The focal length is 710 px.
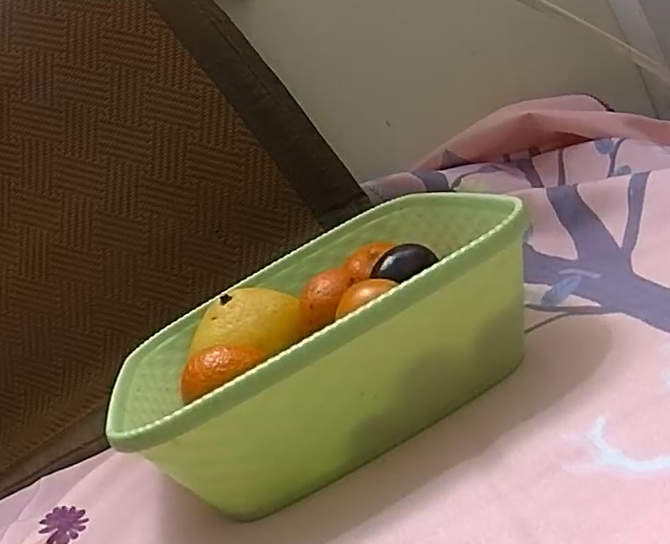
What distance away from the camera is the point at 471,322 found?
0.237 meters

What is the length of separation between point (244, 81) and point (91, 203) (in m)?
0.133

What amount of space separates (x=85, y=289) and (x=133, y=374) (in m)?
0.173

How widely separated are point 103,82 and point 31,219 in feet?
0.356

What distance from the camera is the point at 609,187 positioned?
13.20 inches

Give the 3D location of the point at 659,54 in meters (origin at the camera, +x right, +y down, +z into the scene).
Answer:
(0.244, -0.167, 0.471)

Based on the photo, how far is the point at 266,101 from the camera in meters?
0.465

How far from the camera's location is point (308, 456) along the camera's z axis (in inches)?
9.19

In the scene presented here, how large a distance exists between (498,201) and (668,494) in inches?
5.28

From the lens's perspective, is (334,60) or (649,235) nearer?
(649,235)

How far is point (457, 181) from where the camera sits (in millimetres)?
458

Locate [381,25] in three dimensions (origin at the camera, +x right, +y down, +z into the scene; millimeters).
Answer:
(38, -175, 484)

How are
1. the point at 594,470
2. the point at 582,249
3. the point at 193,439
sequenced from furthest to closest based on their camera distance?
1. the point at 582,249
2. the point at 193,439
3. the point at 594,470

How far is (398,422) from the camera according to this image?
0.786 feet

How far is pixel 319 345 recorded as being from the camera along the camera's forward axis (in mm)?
216

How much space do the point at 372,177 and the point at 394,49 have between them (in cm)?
9.4

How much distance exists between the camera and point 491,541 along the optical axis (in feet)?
0.572

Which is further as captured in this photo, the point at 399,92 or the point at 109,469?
the point at 399,92

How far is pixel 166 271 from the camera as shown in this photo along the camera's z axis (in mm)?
480

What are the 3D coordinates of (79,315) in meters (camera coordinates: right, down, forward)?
(-0.180, 0.028, 0.481)

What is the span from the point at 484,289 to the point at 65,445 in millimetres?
325

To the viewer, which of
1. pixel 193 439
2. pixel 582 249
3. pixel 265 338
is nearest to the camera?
pixel 193 439

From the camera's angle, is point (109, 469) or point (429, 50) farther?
point (429, 50)
